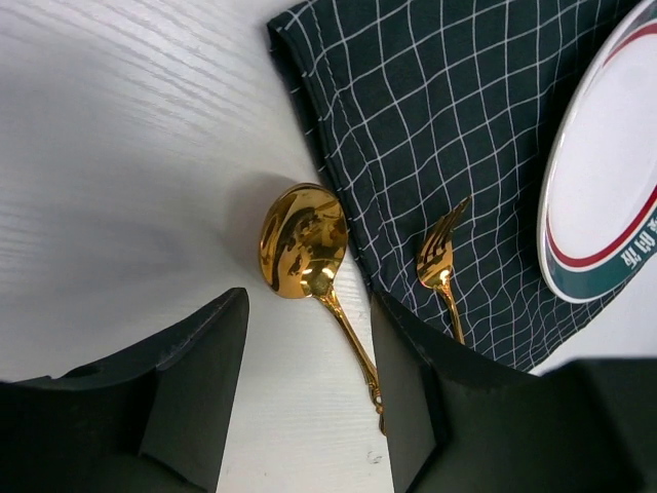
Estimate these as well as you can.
Prompt: Hit the dark green checked cloth at 429,102 from its left side, as seen in the image: would it move toward the picture's middle?
Response: no

Prompt: Which border of the image, right or left, is nearer to the dark green checked cloth at 429,102?
Response: right

